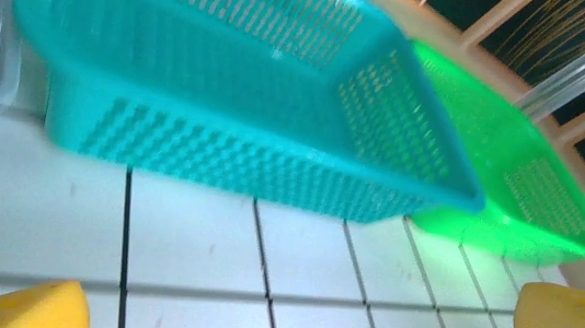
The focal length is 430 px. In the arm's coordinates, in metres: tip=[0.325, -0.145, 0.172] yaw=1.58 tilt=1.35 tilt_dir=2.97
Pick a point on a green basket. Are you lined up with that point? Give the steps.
Green basket: pixel (528, 235)
Spot straight below the gripper: below the image
Gap right in the image ≈ 0.344 m
Gap up in the image ≈ 0.206 m
Image right, in the arm's axes = (cos(yaw), sin(yaw)) = (cos(1.58), sin(1.58)) = (-0.009, 1.000)
Image up, in the arm's axes = (-sin(yaw), cos(yaw)) = (-1.000, -0.009)
Move = gap right · image right + gap up · image up = 0.344 · (-0.009, 1.000) + 0.206 · (-1.000, -0.009) = (-0.209, 0.342) m
New position = tip + move = (0.325, -0.145) + (-0.209, 0.342) = (0.116, 0.197) m
Distance to move = √((-0.209)² + 0.342²) = 0.401 m
Lined up (within 0.02 m)? 0.401 ≥ 0.02, so no
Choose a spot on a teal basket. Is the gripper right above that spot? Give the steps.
Teal basket: pixel (211, 58)
Spot straight below the gripper: below the image
Gap right in the image ≈ 0.017 m
Gap up in the image ≈ 0.308 m
Image right, in the arm's axes = (cos(yaw), sin(yaw)) = (cos(1.58), sin(1.58)) = (-0.009, 1.000)
Image up, in the arm's axes = (-sin(yaw), cos(yaw)) = (-1.000, -0.009)
Move = gap right · image right + gap up · image up = 0.017 · (-0.009, 1.000) + 0.308 · (-1.000, -0.009) = (-0.308, 0.014) m
New position = tip + move = (0.325, -0.145) + (-0.308, 0.014) = (0.017, -0.131) m
Distance to move = √((-0.308)² + 0.014²) = 0.308 m
Lined up (within 0.02 m)? 0.308 ≥ 0.02, so no
